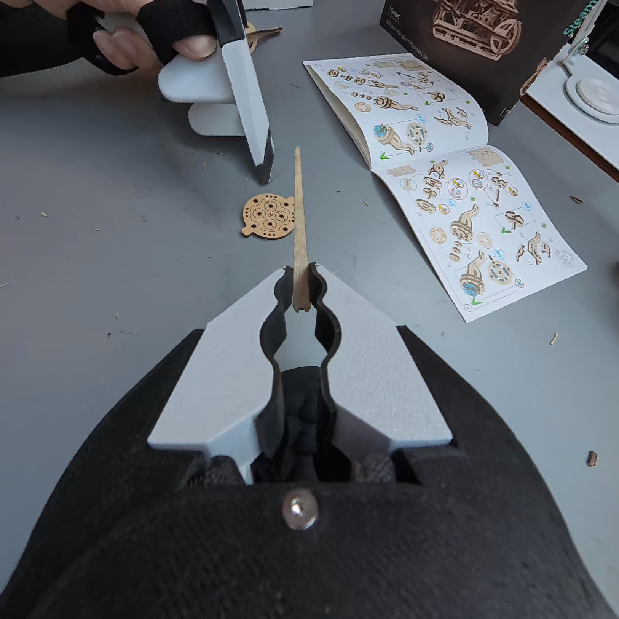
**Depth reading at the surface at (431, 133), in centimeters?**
Estimated at 28.1 cm.

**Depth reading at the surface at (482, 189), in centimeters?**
Estimated at 27.4 cm.

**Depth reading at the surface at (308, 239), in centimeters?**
Estimated at 23.1 cm.

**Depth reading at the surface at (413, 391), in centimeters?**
Estimated at 7.6 cm.

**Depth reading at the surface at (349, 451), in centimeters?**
Estimated at 7.4 cm.

